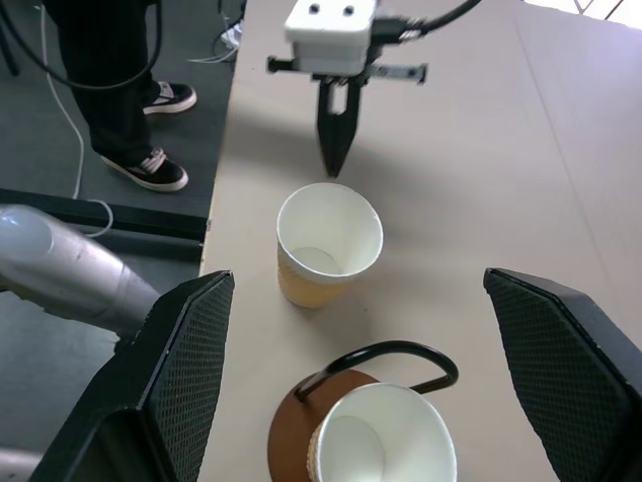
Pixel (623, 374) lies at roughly 6.0 cm from the camera.
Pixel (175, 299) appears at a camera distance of 7.9 cm.
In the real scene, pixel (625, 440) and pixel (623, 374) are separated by 1.1 cm, point to point.
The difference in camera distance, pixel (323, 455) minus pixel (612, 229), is -16.9 cm.
